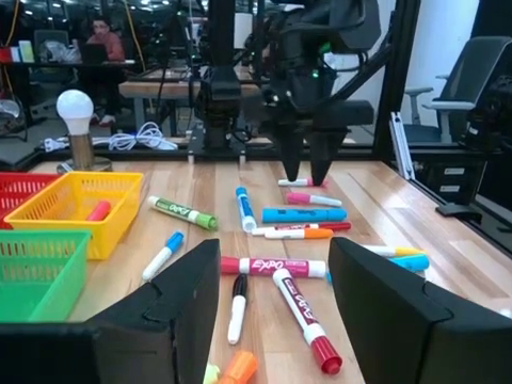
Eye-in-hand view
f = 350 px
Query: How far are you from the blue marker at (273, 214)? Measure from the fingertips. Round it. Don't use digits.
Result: thirty-eight centimetres
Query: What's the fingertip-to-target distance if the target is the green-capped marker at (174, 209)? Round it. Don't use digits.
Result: forty centimetres
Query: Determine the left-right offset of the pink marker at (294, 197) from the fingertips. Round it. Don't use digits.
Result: seven centimetres to the right
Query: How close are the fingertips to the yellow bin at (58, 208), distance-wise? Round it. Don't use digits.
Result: forty-four centimetres
